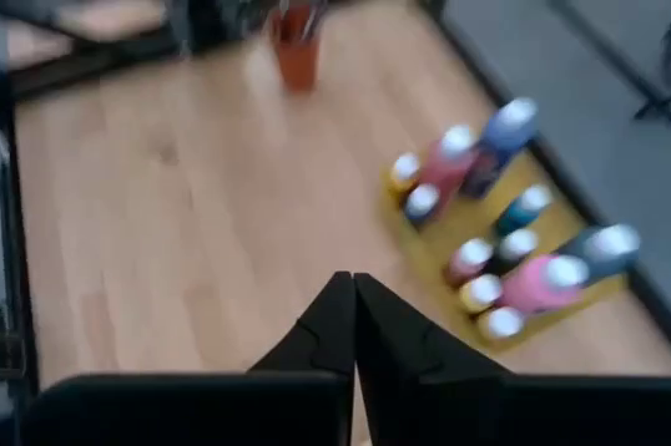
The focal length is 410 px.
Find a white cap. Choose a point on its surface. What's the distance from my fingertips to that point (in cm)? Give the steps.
Where the fingertips would meet: at (356, 290), depth ~ 10.9 cm
White cap: at (566, 268), depth ~ 35.0 cm
Ahead = object depth - fingertip depth = 35.0 - 10.9 = 24.1 cm
Right of the fingertips ~ 20.7 cm
Down from the fingertips ~ 2.2 cm
Total distance = sqrt(ahead**2 + right**2 + down**2) = sqrt(24.1**2 + 20.7**2 + 2.2**2) = 31.8 cm
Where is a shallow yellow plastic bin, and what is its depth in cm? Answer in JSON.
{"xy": [464, 222], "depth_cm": 54.9}
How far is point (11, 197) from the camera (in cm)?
58.5
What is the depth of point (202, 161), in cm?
60.2
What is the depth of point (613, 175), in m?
1.512
